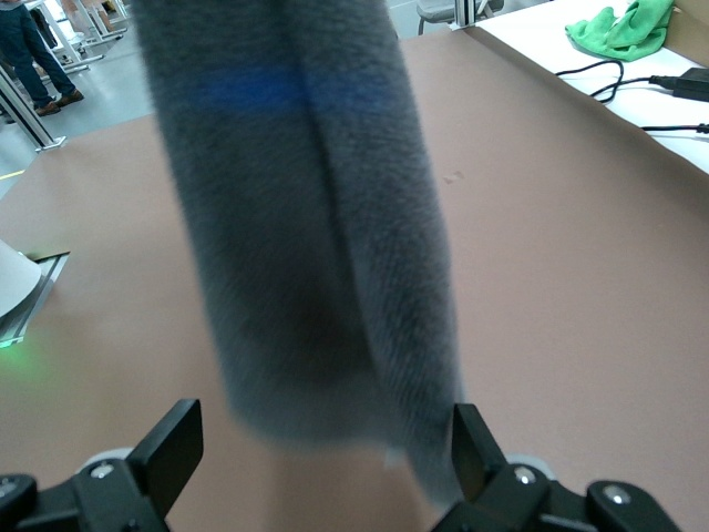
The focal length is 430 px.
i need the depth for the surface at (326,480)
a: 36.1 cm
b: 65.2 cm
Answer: a
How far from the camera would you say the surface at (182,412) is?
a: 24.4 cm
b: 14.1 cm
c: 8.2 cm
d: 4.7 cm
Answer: b
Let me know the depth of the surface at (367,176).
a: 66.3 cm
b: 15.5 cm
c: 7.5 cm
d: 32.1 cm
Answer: b
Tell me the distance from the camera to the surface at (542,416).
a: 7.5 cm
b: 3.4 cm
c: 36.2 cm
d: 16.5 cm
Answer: c
